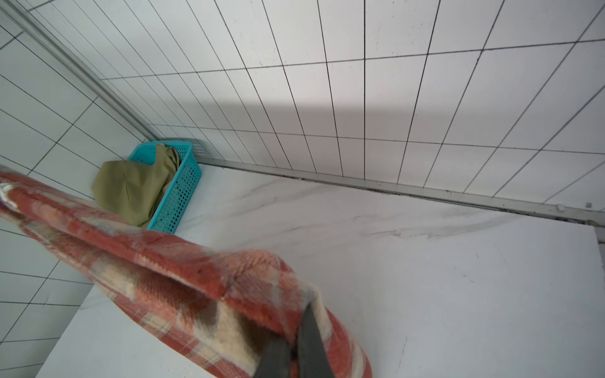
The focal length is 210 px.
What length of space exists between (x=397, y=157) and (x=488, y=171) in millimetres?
160

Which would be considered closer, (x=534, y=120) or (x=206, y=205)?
(x=534, y=120)

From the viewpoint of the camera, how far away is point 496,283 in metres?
0.38

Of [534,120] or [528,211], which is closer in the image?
[534,120]

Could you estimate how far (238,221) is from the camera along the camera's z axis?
0.59 m

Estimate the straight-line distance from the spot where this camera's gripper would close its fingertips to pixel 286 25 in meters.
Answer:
0.34

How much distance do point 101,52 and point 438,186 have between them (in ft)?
2.72

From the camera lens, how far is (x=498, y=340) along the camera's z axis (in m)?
0.34

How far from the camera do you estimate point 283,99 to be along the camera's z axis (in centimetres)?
42.0

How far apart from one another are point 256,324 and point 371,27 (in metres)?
0.33

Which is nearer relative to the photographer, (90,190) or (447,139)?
(447,139)

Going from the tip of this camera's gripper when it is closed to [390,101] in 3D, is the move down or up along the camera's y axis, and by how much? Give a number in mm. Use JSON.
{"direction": "up", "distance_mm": 183}

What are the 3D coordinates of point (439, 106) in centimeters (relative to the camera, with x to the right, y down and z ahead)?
(22.3, -11.8, 32.7)

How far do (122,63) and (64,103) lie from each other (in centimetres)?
21.4

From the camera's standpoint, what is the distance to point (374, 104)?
1.183ft

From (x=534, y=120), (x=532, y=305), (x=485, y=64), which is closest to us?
(x=485, y=64)

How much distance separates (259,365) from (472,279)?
48.0 cm

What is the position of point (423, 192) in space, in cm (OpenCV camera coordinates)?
(29.8, 0.8, 49.1)

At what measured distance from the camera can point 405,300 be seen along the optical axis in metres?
0.40

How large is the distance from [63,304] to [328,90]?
0.91 m

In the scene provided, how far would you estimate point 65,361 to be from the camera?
0.54 metres

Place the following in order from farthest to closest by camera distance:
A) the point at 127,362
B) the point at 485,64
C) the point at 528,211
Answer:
the point at 127,362
the point at 528,211
the point at 485,64

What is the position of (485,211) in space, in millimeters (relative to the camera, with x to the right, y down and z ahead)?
(390, 43, 431)

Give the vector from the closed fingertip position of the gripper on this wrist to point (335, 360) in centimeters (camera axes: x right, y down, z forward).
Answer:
(2.0, 3.2, 1.4)

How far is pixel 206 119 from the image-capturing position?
0.57m

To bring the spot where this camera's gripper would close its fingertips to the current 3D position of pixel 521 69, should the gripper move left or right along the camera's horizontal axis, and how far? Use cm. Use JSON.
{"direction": "right", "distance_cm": 27.2}

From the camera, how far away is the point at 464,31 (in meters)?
0.24
